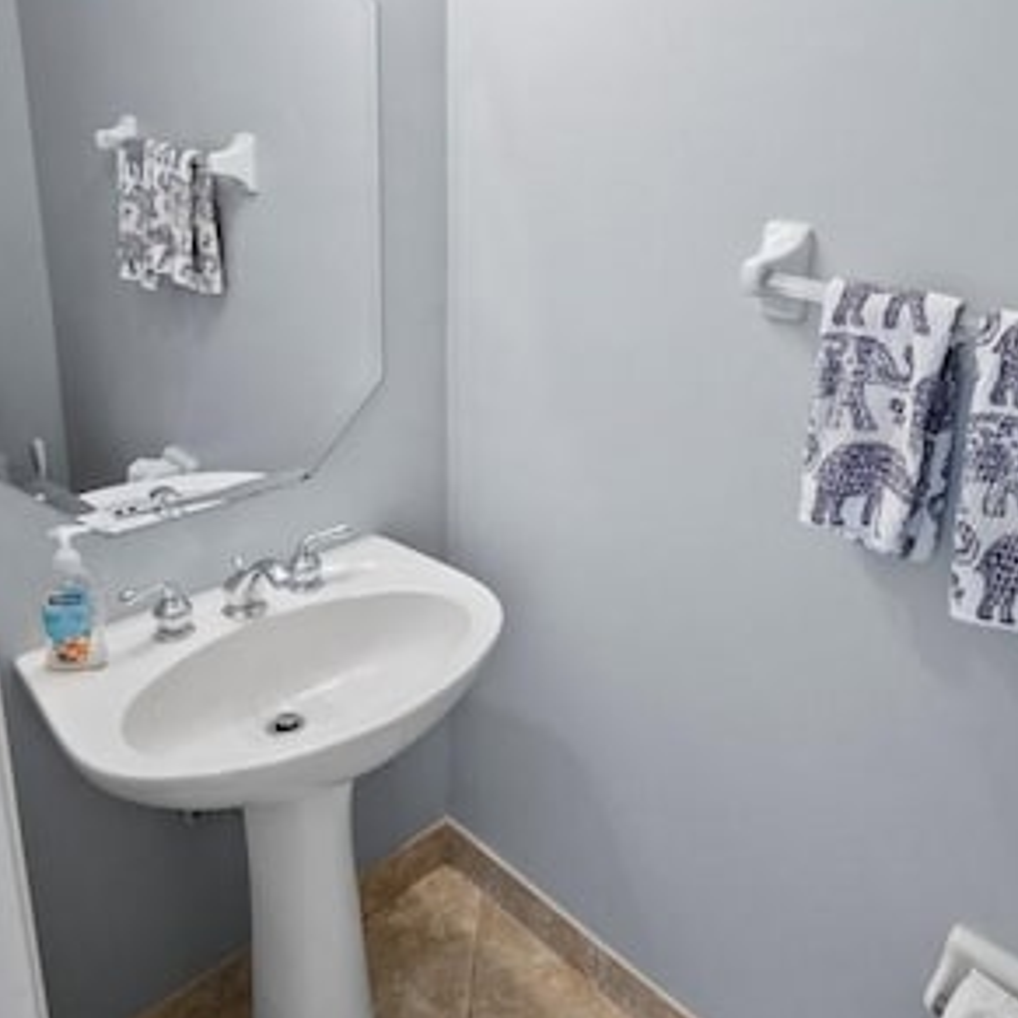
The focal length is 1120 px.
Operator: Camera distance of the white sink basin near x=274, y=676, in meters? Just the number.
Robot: 1.43
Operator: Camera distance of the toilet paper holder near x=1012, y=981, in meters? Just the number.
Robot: 1.20
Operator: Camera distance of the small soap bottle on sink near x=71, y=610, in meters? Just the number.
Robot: 1.27
